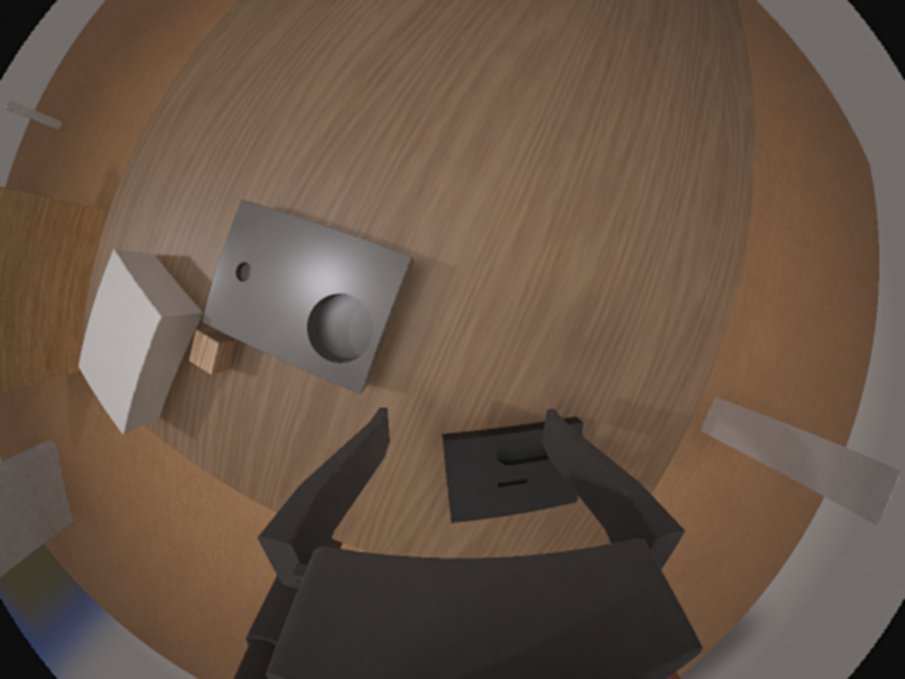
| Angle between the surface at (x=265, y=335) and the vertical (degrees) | 90 |
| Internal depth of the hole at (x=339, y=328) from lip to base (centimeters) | 2 |
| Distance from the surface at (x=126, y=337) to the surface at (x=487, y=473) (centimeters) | 31 |
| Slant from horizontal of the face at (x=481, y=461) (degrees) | 0 |
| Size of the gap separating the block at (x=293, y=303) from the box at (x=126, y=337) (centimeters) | 2 |
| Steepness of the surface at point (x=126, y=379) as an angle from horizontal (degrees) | 0 |
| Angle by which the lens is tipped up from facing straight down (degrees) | 7 |
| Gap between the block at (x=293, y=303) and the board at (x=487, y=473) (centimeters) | 7 |
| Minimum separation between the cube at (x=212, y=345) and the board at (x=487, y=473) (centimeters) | 18 |
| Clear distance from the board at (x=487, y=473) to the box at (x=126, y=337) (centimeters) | 22 |
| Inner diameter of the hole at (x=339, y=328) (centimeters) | 5 |
